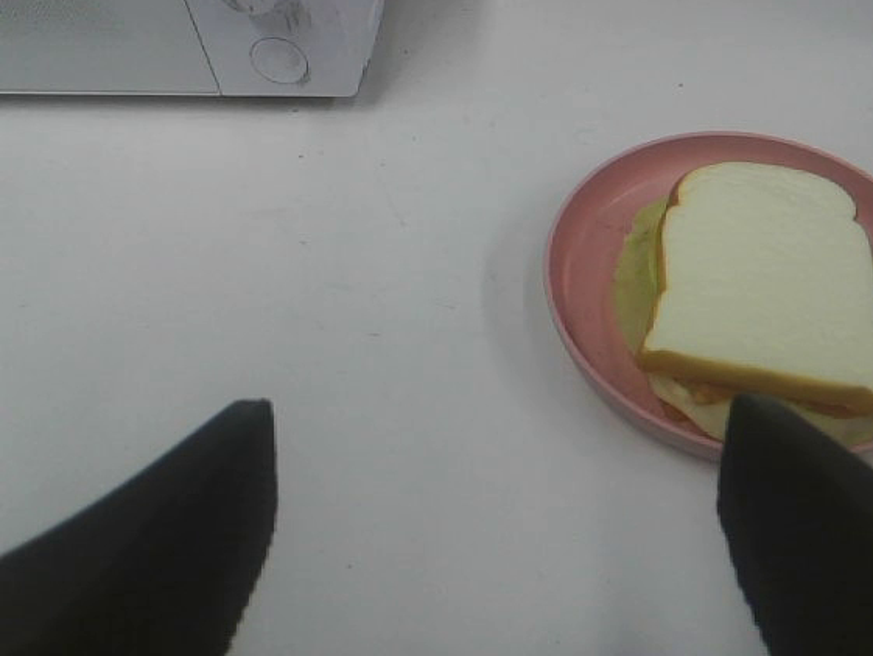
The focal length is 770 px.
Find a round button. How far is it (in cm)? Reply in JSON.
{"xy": [277, 59], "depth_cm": 49.9}
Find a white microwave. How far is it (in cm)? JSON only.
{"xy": [94, 2], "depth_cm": 47.2}
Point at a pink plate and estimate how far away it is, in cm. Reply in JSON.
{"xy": [579, 242], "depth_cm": 44.2}
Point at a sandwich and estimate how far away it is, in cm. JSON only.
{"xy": [766, 284], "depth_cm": 36.8}
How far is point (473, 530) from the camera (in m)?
0.35
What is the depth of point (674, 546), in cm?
34.1
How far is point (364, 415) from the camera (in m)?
0.39
